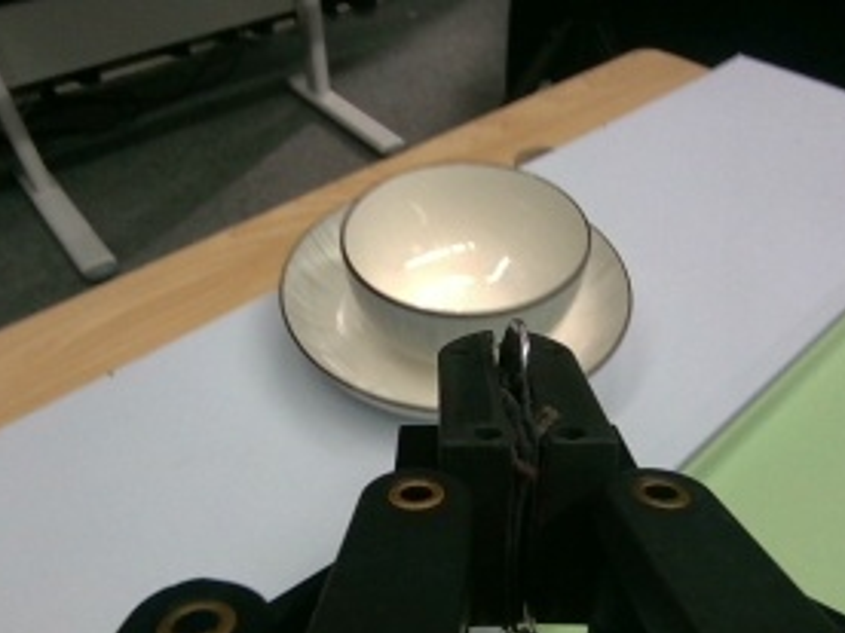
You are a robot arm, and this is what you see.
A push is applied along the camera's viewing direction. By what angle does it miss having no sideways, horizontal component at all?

46 degrees

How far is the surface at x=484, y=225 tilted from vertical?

29 degrees

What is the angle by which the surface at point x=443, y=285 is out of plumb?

70 degrees

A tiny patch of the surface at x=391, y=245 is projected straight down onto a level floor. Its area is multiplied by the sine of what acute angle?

32 degrees

